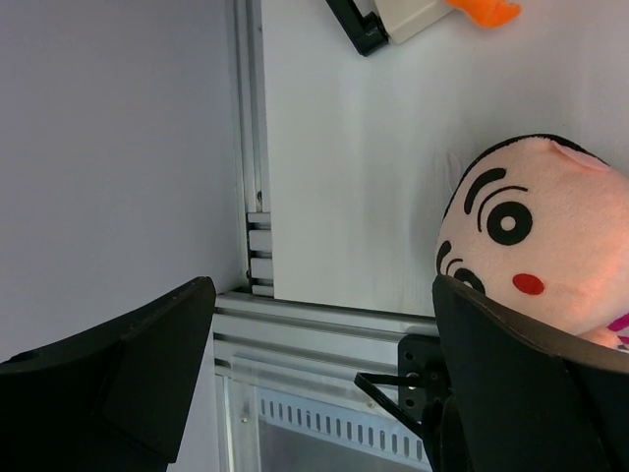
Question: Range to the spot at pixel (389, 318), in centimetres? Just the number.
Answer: 32.8

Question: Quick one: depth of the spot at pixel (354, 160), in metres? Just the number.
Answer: 0.326

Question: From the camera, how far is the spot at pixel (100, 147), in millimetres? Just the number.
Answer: 309

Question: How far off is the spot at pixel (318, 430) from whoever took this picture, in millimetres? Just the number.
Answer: 371

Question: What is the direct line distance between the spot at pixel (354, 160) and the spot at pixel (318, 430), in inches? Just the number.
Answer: 10.2

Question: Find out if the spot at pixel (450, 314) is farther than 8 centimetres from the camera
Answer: yes

